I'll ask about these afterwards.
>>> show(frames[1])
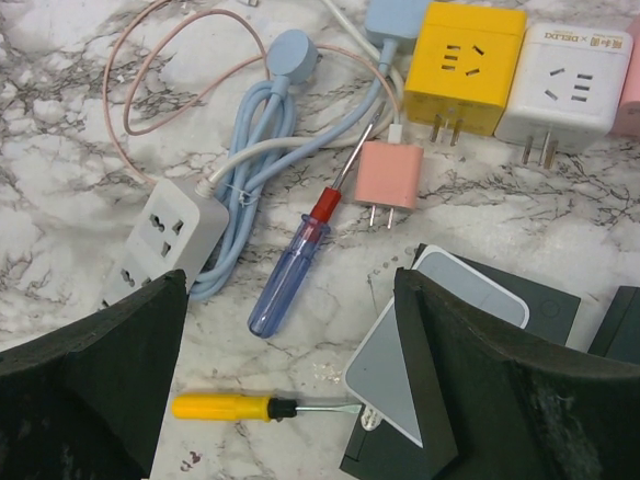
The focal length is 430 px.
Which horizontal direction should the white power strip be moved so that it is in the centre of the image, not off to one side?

right

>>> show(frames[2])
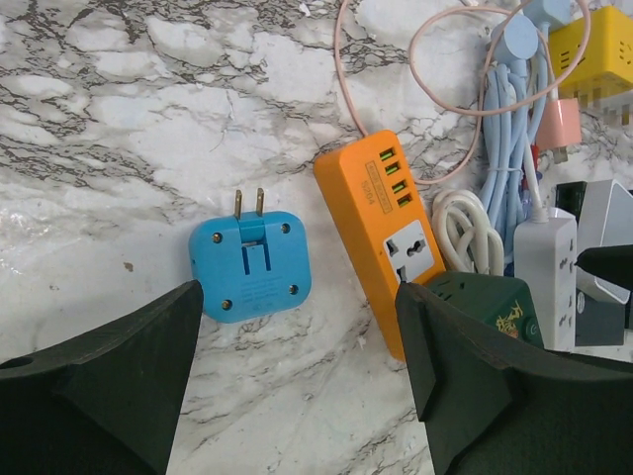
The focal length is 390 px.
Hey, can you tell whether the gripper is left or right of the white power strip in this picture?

left

